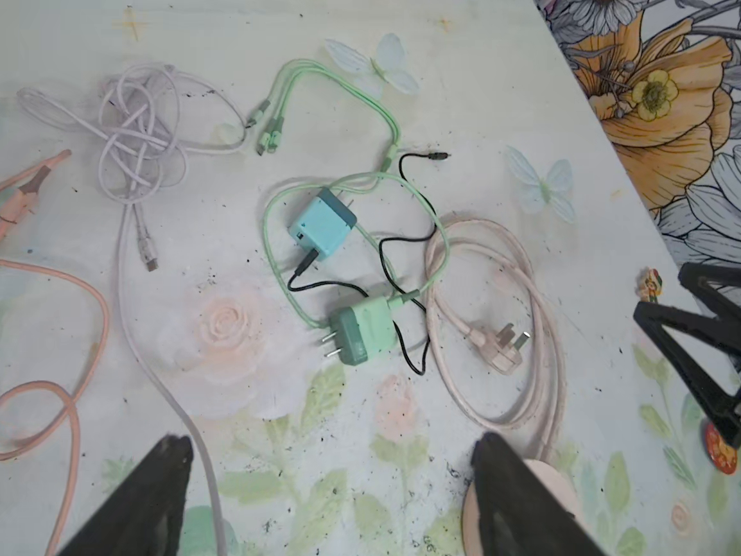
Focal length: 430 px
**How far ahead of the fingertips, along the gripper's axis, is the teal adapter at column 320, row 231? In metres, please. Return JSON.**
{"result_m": 0.26}

